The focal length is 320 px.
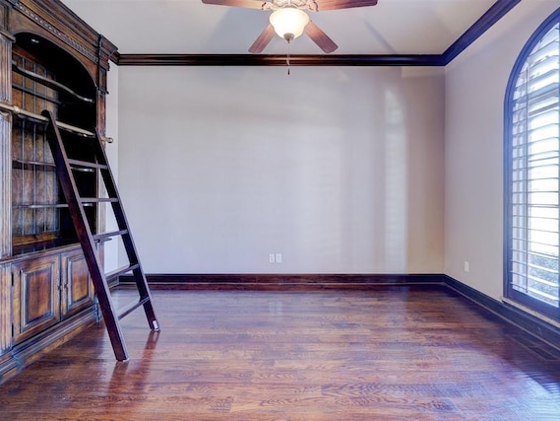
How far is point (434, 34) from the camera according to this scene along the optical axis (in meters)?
3.56

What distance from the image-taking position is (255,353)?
2.49 meters

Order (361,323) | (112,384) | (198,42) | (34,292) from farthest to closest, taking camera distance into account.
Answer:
(198,42) > (361,323) > (34,292) > (112,384)

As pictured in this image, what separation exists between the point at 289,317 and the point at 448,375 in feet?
4.95

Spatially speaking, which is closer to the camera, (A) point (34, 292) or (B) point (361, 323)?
(A) point (34, 292)

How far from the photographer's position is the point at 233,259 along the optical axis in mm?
4288

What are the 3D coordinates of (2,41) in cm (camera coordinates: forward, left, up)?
(226, 189, 115)

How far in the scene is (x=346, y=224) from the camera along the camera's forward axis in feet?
13.8

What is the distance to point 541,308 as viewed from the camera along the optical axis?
8.50 ft

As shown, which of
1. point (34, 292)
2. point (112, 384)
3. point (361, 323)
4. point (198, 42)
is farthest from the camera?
point (198, 42)

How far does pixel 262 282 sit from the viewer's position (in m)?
4.24

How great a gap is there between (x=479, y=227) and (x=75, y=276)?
412 centimetres

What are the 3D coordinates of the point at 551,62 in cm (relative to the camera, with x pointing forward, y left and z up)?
(248, -218, 118)

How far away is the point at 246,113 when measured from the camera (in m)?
4.25

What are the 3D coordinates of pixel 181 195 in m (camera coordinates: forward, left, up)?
(4.29, 1.29, 0.20)

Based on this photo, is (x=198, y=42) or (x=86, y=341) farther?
(x=198, y=42)

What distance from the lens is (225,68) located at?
4.24 m

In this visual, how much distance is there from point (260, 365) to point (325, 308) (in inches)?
52.4

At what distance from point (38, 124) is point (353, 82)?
350cm

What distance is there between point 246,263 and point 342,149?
198cm

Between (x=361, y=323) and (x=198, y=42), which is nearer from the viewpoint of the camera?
(x=361, y=323)

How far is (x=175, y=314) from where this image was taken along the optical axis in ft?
11.1

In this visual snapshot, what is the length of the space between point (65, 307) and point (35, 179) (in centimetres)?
120
